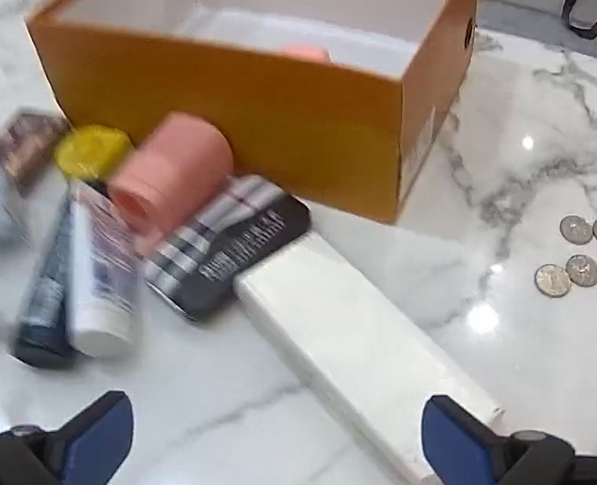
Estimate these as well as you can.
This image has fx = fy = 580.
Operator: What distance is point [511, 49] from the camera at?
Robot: About 494 millimetres.
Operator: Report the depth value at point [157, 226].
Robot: About 355 millimetres.
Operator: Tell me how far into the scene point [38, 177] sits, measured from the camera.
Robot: About 431 millimetres.
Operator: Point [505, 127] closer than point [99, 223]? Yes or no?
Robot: No.
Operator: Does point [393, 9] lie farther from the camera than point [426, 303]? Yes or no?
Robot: Yes.
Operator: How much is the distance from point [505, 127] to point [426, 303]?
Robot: About 176 millimetres.
